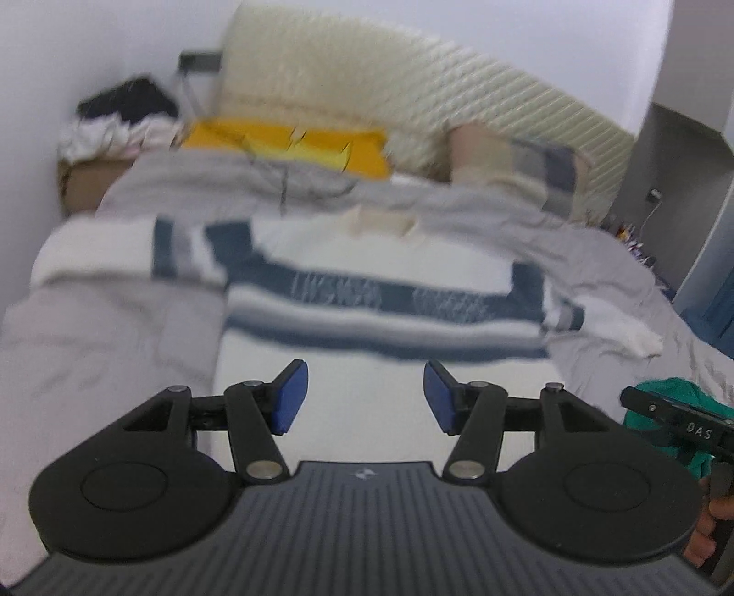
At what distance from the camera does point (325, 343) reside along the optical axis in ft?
1.41

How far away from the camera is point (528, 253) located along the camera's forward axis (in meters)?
0.83

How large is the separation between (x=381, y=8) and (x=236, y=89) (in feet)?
1.97

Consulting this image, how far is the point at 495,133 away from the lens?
44.04 inches

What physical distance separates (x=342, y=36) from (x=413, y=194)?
0.66 meters

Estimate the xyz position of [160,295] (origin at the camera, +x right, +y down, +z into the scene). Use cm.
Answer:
(-29.3, 0.8, 42.1)

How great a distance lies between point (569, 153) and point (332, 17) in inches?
41.84

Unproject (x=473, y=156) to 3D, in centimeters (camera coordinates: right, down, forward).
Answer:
(35.9, -46.0, 109.0)

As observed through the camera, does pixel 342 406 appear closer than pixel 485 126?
Yes

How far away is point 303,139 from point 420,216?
1.552 ft

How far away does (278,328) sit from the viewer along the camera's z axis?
16.88 inches

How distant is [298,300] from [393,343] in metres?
0.15

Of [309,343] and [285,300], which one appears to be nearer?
[309,343]

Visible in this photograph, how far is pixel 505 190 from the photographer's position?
43.55 inches

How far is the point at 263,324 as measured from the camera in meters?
0.43

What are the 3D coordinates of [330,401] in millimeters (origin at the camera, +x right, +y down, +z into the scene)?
(-43, 123, 362)

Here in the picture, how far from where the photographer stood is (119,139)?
0.78m

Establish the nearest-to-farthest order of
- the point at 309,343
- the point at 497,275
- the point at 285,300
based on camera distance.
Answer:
the point at 309,343
the point at 285,300
the point at 497,275

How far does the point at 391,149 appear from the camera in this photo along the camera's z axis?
120.6 cm

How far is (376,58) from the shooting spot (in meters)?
1.01

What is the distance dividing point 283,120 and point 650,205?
6.414 feet

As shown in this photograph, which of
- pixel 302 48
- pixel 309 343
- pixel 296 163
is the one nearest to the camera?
pixel 309 343

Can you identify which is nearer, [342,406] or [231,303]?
[342,406]
